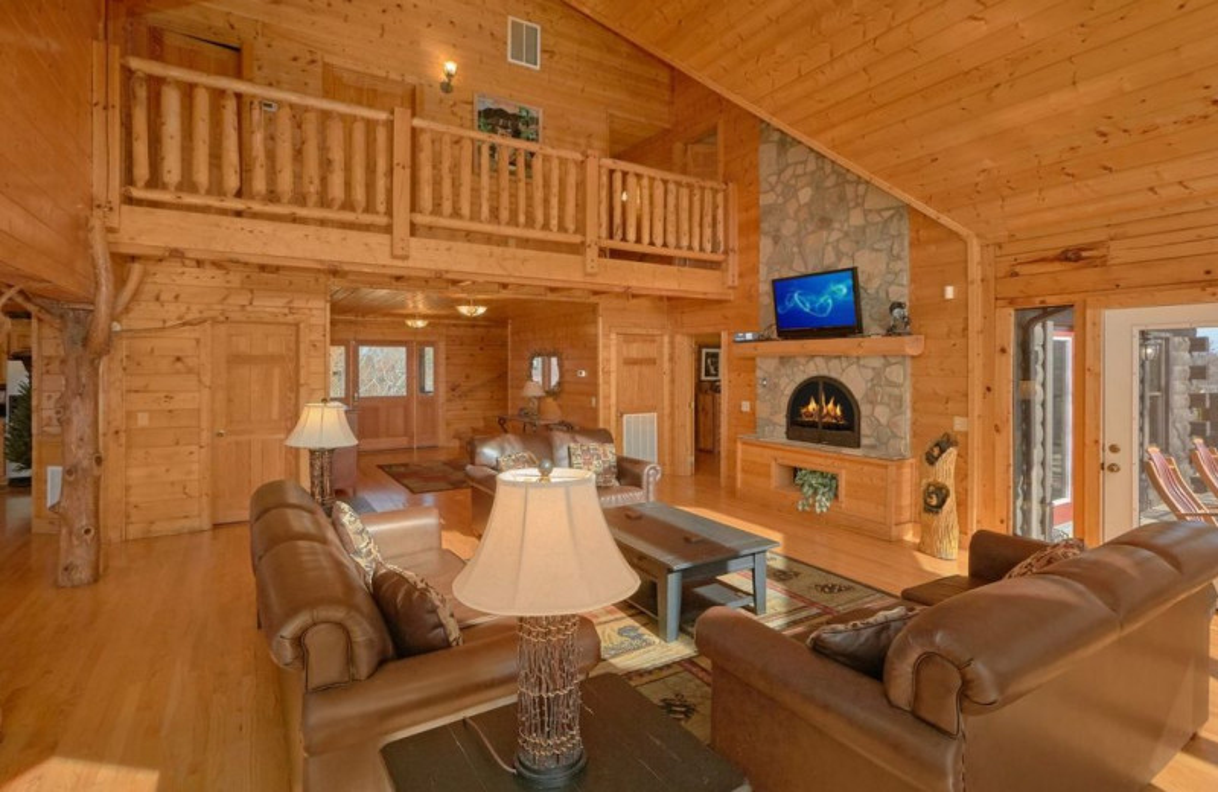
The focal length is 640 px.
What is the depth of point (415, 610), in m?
2.008
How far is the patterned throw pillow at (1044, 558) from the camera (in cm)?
226.2
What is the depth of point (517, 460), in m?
5.328
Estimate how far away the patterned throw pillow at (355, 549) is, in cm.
277.1
